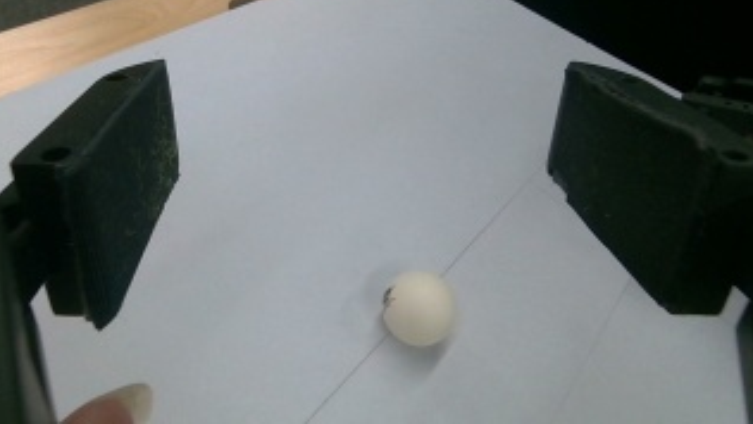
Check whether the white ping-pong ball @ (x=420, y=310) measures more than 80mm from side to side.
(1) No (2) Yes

(1)

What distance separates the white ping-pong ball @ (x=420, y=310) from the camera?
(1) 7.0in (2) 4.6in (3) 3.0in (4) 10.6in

(4)

